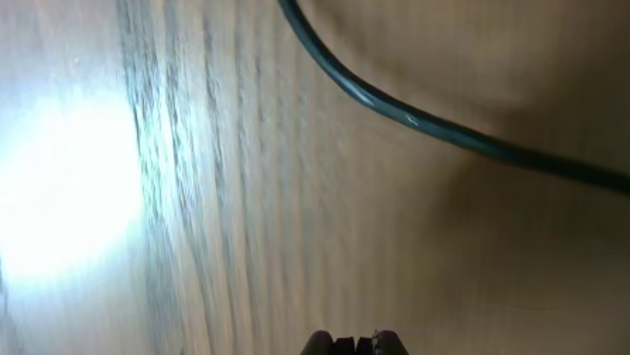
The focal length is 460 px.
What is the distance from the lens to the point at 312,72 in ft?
0.427

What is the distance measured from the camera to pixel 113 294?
0.149 metres

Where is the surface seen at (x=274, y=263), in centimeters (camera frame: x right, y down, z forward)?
(-1.2, 2.7, 14.4)

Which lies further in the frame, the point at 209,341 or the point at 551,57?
the point at 209,341

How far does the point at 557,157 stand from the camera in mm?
132

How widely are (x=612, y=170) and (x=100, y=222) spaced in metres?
0.156

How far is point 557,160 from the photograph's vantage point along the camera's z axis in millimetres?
132

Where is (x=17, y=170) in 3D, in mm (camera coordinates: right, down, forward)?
(-86, -2, 141)

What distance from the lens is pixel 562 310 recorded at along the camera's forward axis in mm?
143

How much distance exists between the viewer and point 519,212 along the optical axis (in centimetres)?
13.6

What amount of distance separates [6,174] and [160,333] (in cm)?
6.6

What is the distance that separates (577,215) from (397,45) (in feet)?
0.250

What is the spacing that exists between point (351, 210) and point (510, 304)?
62mm

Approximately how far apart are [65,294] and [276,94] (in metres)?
0.092

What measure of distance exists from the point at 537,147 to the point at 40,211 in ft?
0.490

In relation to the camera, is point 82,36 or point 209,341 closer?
point 82,36

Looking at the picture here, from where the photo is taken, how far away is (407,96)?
0.130 metres

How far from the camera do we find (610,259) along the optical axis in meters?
0.138

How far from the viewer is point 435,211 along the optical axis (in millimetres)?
137

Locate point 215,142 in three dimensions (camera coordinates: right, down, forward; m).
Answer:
(-0.028, -0.010, 0.136)
